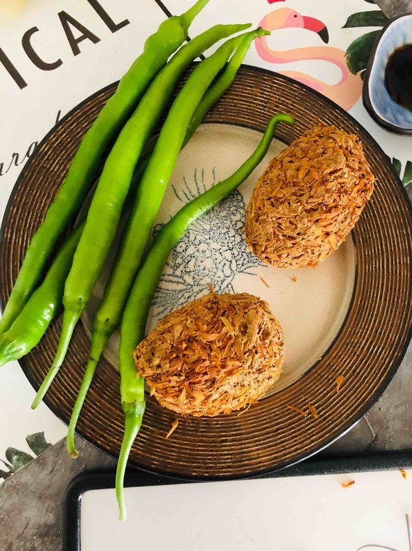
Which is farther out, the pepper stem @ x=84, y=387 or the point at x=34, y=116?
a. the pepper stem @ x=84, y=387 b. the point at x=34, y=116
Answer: b
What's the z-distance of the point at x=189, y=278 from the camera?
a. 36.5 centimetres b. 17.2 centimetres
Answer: a
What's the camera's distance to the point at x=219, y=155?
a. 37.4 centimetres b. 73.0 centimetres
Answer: a
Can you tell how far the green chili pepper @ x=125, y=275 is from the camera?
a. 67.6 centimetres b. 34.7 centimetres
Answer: b
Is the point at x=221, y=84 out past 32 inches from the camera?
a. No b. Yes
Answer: a
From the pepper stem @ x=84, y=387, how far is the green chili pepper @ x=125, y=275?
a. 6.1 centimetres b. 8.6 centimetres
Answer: a
